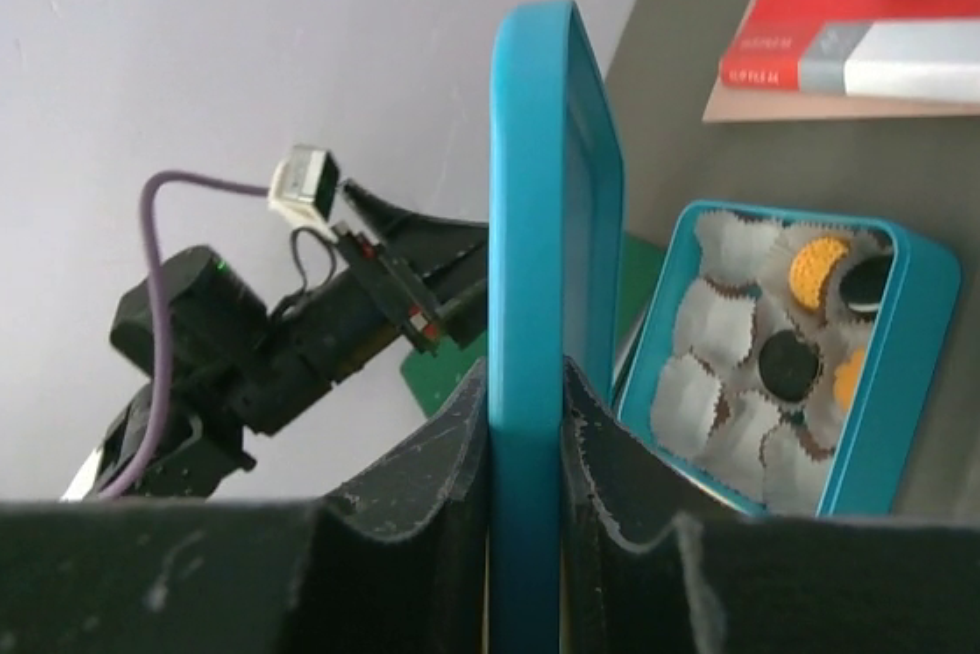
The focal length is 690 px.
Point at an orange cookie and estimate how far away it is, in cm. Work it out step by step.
Position in the image: (812, 267)
Edge pixels: (798, 302), (829, 237)
Size in pixels = sqrt((829 - 798)^2 + (302 - 237)^2) = 72 px
Actual size: about 4.7 cm
Depth = focal length * actual size / size in pixels = 690 * 4.7 / 72 = 45.0 cm
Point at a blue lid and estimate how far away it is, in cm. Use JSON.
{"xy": [554, 148], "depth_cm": 10.0}
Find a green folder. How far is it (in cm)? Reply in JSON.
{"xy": [433, 376], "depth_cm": 78.8}
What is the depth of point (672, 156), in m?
0.63
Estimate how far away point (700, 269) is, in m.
0.52
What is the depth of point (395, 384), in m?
0.88
